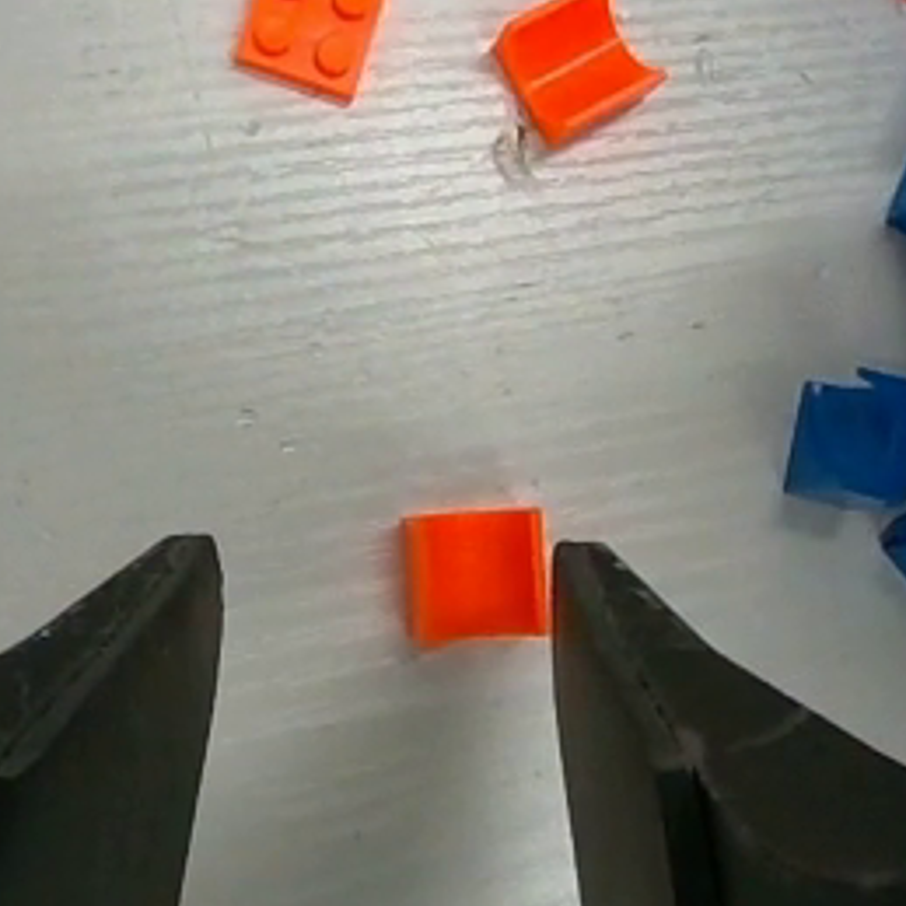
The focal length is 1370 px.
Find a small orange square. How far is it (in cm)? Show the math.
Location: (313, 19)
Opposite edges: (252, 4), (368, 43)
Size in the image = √((368 - 252)² + (43 - 4)²) = 122 px
Real size ≈ 1.5 cm
Depth = focal length · real size / size in the image = 1370 · 1.5 / 122 = 16.8 cm
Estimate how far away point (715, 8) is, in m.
0.188
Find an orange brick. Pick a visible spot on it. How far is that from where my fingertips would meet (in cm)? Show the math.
Where the fingertips would meet: at (402, 571), depth ≈ 14.9 cm
Orange brick: at (473, 561), depth ≈ 16.9 cm
Forward = object depth - fingertip depth = 16.9 - 14.9 = 2.0 cm
Right of the fingertips ≈ 0.8 cm
Down from the fingertips ≈ 0.1 cm
Distance = √(forward² + right² + down²) = √(2.0² + 0.8² + 0.1²) = 2.2 cm
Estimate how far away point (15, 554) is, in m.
0.163
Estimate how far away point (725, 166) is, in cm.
18.6
